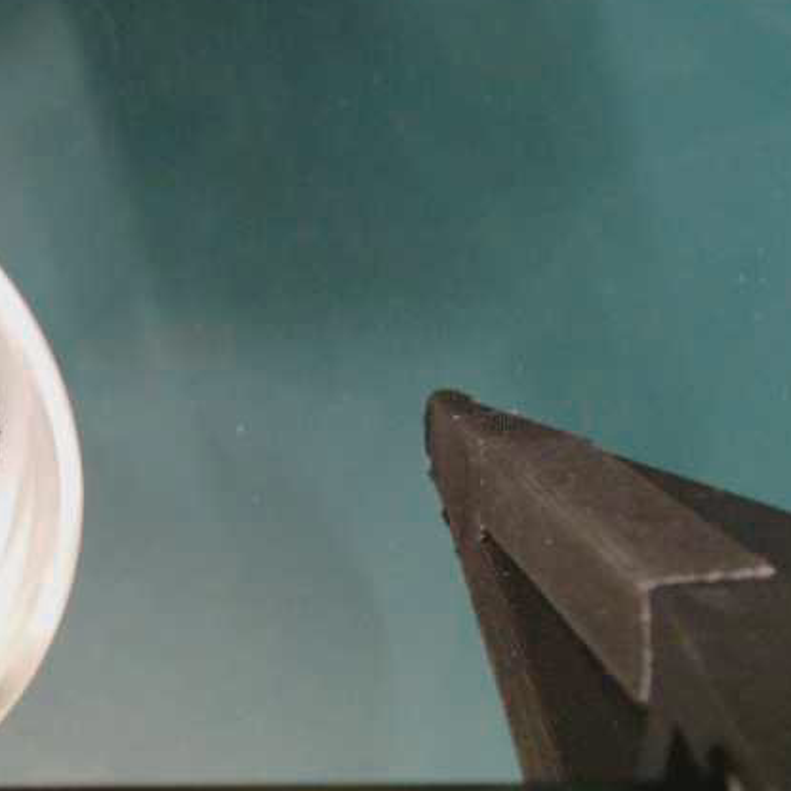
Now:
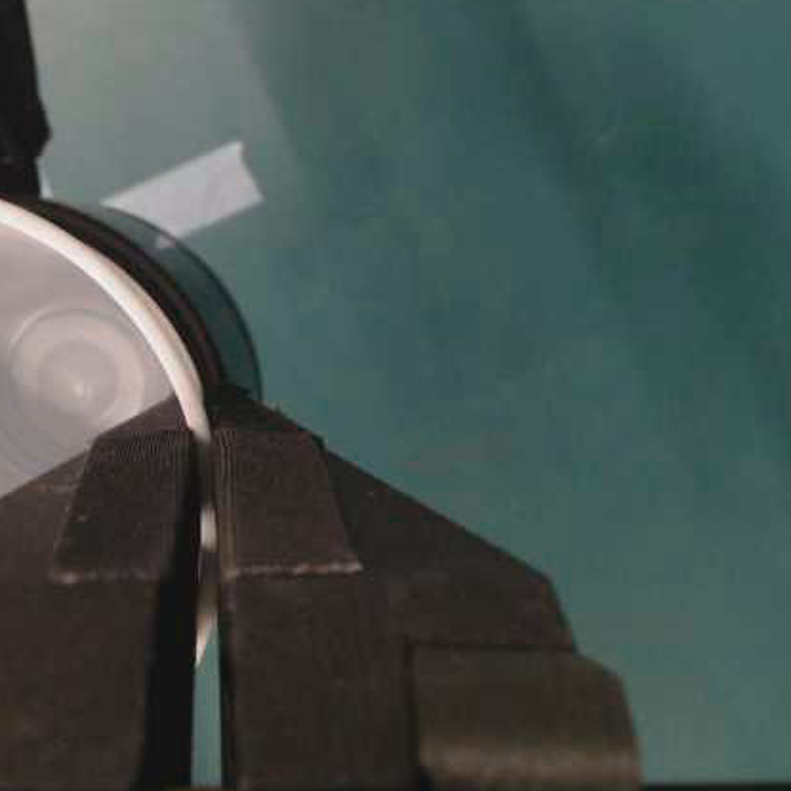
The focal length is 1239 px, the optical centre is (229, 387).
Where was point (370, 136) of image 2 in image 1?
out of view
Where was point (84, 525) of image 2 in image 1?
on the gripper
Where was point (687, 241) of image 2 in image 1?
[528, 50]
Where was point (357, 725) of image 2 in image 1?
on the gripper
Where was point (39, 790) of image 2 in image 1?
on the gripper
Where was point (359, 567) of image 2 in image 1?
on the gripper
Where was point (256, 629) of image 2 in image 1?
on the gripper
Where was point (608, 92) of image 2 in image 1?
out of view
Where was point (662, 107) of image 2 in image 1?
out of view
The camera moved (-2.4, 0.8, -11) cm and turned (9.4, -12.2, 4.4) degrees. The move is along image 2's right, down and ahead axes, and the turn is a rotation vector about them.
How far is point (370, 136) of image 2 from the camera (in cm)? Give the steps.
Same point in image 1: out of view, so can't triangulate
Depth by eye: about 32.3 cm
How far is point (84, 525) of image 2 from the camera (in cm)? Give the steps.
Same point in image 1: it moves with the camera, so can't triangulate
Depth by eye: about 10.4 cm
